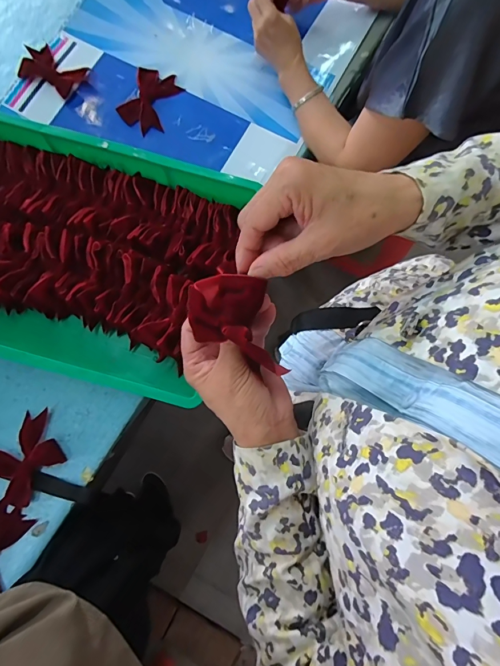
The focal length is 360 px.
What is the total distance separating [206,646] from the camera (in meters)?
1.148

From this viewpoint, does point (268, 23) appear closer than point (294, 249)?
No

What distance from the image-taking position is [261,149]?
0.728m

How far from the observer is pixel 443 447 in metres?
0.177

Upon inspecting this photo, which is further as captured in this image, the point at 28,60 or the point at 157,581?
the point at 157,581

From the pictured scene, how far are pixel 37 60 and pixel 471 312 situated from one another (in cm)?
90.1

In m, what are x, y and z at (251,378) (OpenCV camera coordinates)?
(0.001, 0.034, 0.265)

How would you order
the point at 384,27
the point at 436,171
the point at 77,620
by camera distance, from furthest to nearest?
the point at 384,27 → the point at 77,620 → the point at 436,171

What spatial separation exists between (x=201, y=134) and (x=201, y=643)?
4.798 ft

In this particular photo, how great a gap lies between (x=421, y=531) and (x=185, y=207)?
56.1 centimetres

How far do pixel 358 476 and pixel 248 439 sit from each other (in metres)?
0.088

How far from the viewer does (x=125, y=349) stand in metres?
0.581

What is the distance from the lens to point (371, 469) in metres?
0.200

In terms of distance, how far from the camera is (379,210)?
22.3cm

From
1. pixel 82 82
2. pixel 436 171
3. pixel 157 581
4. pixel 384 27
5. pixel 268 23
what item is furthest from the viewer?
pixel 157 581

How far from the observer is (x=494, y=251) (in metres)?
0.260

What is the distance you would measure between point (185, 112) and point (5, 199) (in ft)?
1.195

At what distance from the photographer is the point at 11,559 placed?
1.693 feet

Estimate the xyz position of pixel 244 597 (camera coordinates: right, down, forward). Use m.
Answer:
(-0.004, 0.217, 0.292)

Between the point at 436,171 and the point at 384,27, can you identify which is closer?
the point at 436,171

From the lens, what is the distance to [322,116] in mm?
643

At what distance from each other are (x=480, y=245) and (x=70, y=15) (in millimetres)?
915

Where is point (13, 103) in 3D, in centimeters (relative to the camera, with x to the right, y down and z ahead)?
(-45.4, -44.1, 68.4)
